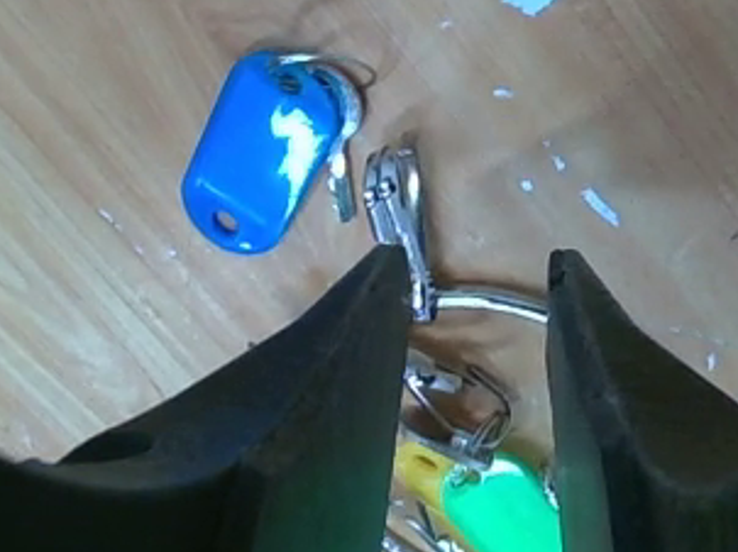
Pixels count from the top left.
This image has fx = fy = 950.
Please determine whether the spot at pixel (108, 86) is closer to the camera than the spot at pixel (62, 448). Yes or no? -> yes
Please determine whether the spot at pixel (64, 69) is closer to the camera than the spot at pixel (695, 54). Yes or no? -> no
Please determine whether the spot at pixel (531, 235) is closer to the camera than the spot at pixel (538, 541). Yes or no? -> yes
